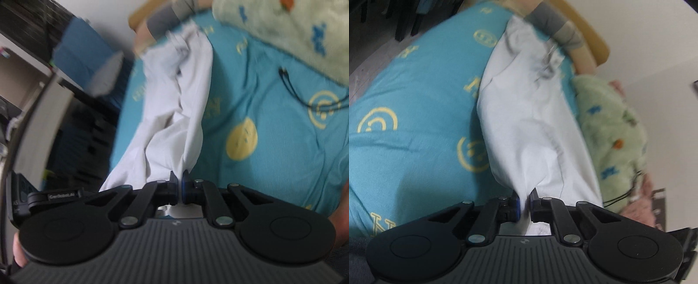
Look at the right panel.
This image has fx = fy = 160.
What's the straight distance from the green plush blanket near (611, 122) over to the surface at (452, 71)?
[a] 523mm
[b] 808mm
[a] 523mm
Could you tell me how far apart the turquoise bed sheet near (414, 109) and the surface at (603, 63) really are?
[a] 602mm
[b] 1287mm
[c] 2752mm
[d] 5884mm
[b] 1287mm
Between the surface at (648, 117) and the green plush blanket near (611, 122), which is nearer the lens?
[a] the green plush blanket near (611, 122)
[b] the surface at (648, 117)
[a] the green plush blanket near (611, 122)
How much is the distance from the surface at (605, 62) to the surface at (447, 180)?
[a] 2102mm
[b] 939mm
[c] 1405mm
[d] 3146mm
[c] 1405mm
